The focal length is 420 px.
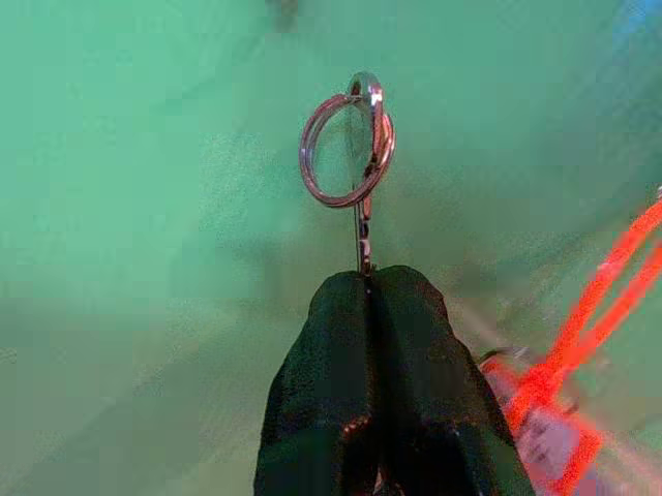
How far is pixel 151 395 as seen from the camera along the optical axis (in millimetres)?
146

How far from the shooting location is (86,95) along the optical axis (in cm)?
11.9

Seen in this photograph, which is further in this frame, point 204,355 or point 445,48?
point 204,355

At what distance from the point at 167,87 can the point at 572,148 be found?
0.331ft

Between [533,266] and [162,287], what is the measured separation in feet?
0.344

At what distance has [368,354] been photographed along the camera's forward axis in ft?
0.226

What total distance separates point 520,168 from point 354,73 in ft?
0.143

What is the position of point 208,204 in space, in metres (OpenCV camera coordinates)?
(-0.034, -0.011, 0.117)

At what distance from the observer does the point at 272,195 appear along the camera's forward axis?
11.0 cm

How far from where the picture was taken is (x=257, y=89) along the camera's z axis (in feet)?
0.344

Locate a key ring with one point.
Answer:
[348,146]

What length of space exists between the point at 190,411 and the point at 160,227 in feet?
0.213

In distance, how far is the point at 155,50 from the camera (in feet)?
0.361

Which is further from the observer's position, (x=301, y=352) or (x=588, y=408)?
(x=588, y=408)

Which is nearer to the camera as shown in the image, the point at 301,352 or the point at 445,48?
the point at 301,352

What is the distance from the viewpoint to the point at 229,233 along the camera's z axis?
0.117 metres

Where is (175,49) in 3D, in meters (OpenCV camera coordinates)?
(-0.041, -0.050, 0.108)

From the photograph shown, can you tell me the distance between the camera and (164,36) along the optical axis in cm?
10.8
